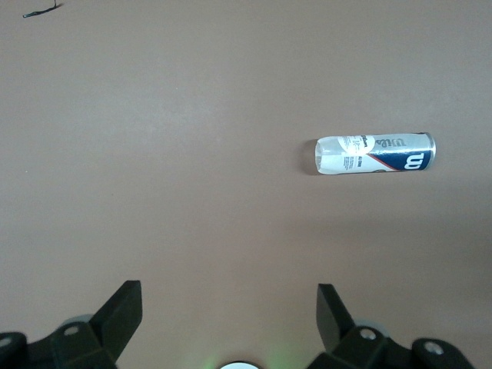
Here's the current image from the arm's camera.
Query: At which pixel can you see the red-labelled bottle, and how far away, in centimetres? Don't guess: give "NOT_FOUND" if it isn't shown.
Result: NOT_FOUND
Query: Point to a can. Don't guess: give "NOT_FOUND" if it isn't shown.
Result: (375,154)
